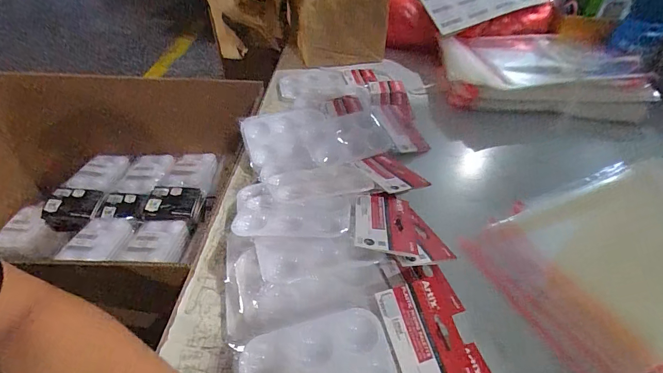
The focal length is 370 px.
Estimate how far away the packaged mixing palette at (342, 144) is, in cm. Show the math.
Opposite edges: (248, 157), (407, 131)
Actual size ≈ 24.1 cm
Size in the image = √((407 − 248)² + (157 − 131)²) = 161 px
Depth = focal length × actual size / size in the image = 370 × 24.1 / 161 = 55.4 cm
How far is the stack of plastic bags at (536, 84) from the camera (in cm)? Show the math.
Opposite edges: (441, 58), (656, 77)
Actual size ≈ 39.6 cm
Size in the image = √((656 − 441)² + (77 − 58)²) = 216 px
Depth = focal length × actual size / size in the image = 370 × 39.6 / 216 = 67.8 cm
